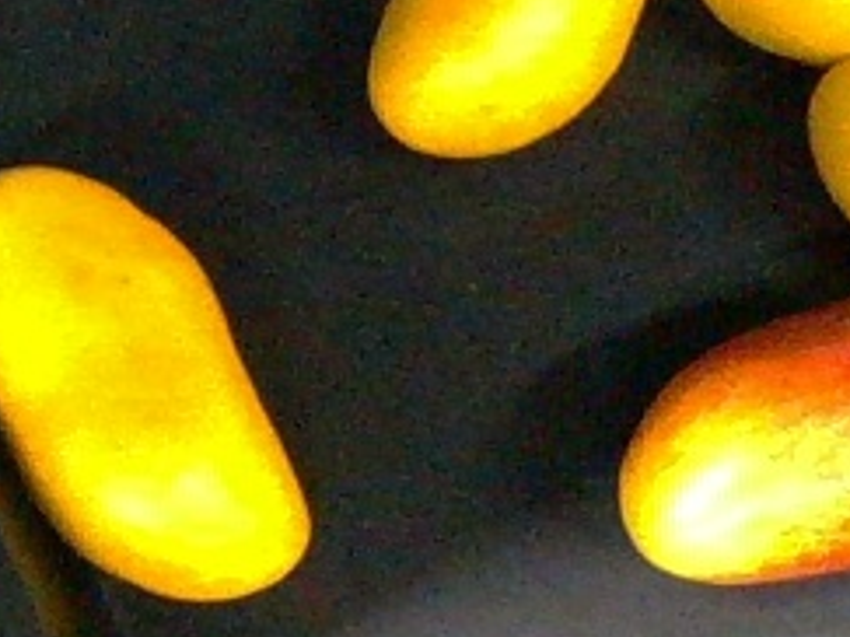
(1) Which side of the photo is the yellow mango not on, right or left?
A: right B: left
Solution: A
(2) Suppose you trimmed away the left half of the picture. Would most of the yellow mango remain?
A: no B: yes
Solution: A
